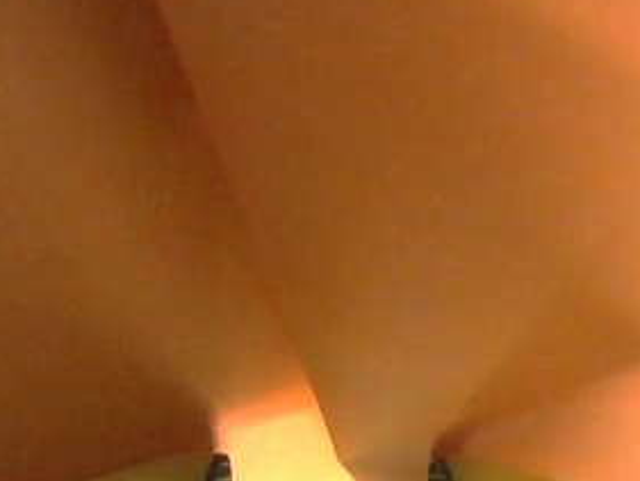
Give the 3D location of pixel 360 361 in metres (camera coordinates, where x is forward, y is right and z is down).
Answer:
(0.095, 0.004, 0.013)

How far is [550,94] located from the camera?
0.10 meters

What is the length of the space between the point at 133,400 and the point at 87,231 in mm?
19

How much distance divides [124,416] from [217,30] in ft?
0.12

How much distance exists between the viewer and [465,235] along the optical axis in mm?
94

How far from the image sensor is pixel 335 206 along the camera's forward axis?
8.3cm

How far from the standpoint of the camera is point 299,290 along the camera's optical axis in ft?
0.28

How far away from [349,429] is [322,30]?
0.05 m

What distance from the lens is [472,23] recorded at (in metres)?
0.08

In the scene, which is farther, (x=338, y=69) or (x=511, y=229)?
(x=511, y=229)

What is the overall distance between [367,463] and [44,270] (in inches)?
1.93

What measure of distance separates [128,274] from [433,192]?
0.03 metres

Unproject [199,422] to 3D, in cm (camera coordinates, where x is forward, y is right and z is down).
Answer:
(8.9, -1.2, 1.8)

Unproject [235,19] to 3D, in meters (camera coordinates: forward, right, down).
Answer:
(0.069, -0.007, -0.018)

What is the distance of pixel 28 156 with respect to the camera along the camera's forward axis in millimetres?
66

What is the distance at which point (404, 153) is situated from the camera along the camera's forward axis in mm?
85

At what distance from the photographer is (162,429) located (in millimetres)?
86

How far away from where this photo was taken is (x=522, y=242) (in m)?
0.10
